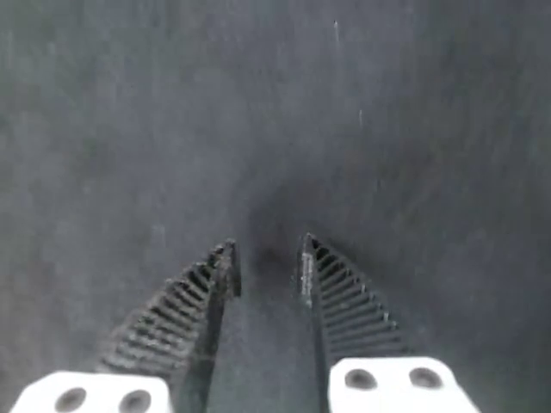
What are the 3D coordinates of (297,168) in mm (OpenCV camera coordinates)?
(10, -12, 142)

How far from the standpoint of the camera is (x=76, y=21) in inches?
5.50

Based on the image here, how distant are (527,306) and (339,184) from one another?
82 millimetres

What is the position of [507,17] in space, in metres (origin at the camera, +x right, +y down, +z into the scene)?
(0.081, -0.063, 0.134)

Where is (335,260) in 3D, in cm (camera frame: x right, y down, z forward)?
(1.9, 1.7, 11.5)

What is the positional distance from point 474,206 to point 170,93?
0.382 ft

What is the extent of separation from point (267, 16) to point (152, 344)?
0.11m

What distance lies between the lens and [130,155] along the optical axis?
144 mm

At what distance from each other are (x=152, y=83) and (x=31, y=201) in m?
0.06

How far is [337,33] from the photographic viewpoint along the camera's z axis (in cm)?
13.6

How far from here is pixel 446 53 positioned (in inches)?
5.34

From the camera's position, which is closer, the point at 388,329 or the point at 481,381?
the point at 388,329

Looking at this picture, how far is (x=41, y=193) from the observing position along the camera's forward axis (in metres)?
0.15

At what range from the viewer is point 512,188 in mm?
139

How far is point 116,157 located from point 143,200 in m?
0.02

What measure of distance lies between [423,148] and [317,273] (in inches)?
2.51

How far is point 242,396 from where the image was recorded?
0.15 meters

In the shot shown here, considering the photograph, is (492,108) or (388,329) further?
(492,108)

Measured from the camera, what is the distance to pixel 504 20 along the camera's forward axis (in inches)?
5.26

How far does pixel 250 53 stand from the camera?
0.14m
